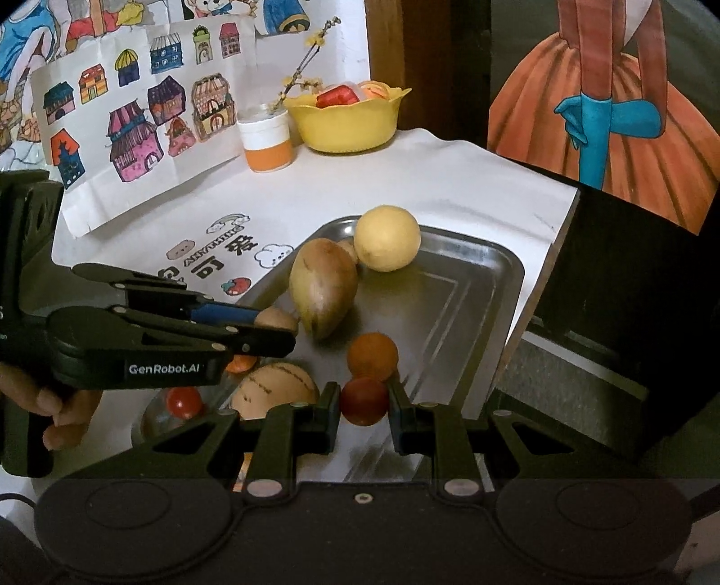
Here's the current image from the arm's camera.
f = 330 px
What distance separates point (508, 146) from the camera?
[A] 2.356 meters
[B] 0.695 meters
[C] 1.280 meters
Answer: B
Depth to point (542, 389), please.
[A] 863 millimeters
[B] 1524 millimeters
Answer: A
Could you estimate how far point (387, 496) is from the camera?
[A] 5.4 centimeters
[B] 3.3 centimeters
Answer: A
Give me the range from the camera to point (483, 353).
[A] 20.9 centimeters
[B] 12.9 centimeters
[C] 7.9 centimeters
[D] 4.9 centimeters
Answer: A
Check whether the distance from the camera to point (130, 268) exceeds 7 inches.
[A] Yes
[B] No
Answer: A
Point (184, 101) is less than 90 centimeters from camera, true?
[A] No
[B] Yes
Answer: B
